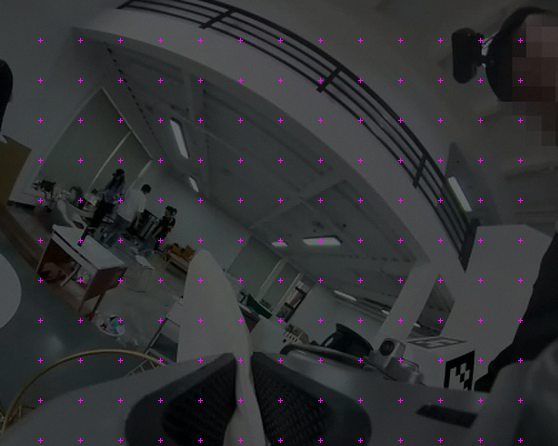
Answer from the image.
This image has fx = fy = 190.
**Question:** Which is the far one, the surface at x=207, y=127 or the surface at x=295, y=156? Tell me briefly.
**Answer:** The surface at x=207, y=127, I'd say.

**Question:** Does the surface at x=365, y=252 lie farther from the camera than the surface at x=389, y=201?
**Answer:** yes

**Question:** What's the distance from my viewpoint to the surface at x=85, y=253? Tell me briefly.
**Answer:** About 3.4 feet.

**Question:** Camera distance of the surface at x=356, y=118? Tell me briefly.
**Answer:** Estimated at 6.9 feet.

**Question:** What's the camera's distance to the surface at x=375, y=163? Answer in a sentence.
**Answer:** It's roughly 6.0 feet from the lens.

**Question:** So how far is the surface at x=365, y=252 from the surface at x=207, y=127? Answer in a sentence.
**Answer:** I'd say 11.6 feet.

